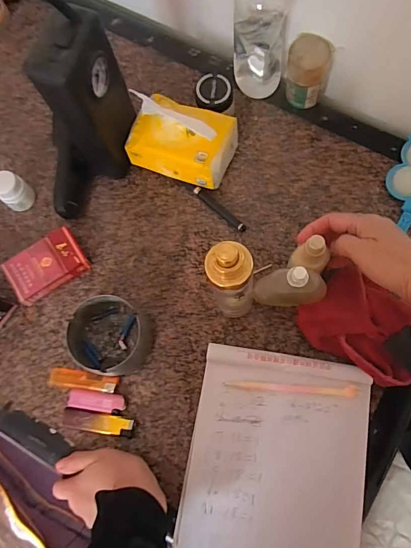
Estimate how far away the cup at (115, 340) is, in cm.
46.0
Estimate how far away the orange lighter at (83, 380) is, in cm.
46.7
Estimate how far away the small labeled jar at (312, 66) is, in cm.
51.8
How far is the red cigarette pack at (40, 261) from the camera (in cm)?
49.4
